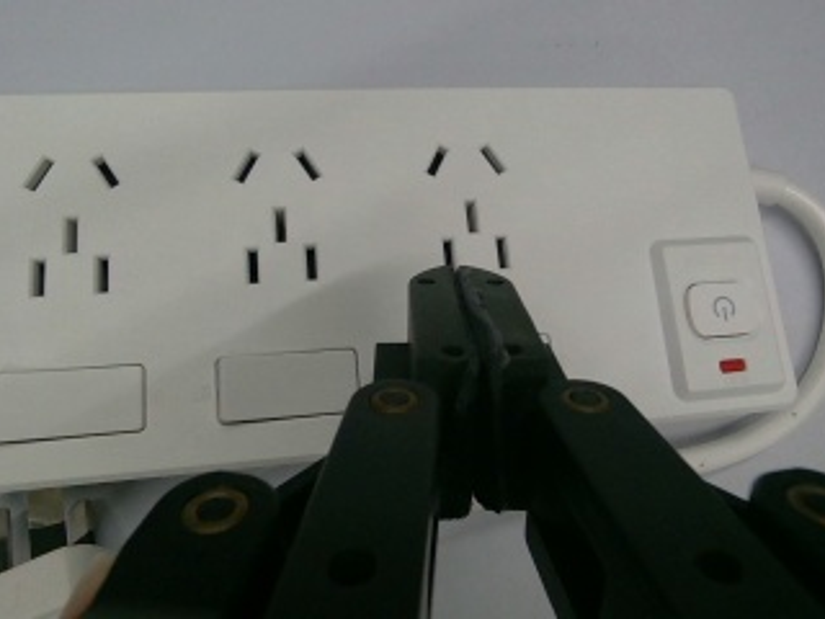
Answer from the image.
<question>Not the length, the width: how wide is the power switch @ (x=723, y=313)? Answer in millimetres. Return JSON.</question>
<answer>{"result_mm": 13}</answer>
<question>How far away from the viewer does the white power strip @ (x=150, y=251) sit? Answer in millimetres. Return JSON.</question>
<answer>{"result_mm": 119}</answer>
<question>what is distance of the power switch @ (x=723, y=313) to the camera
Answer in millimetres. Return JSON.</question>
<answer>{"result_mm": 129}</answer>
